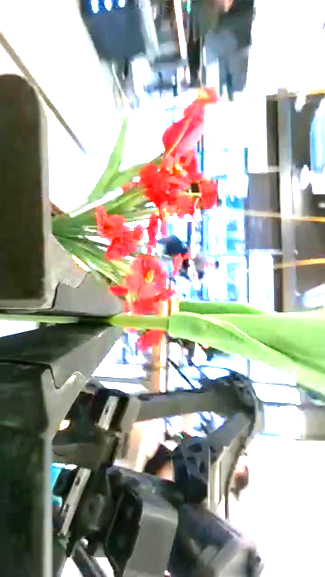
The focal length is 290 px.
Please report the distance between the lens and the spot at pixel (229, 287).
430 centimetres

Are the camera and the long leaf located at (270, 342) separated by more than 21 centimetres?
no

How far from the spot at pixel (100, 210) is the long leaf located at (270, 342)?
25 centimetres

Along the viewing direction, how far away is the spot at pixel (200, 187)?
33 centimetres

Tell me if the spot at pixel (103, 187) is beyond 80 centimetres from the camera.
no

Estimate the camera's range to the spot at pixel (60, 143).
226 centimetres

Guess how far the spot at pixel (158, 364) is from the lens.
189 centimetres

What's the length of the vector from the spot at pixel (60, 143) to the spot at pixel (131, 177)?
233 centimetres

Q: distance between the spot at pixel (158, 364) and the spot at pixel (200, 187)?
167 centimetres

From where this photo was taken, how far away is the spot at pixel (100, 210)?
30 centimetres

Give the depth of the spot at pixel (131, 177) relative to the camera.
31 centimetres

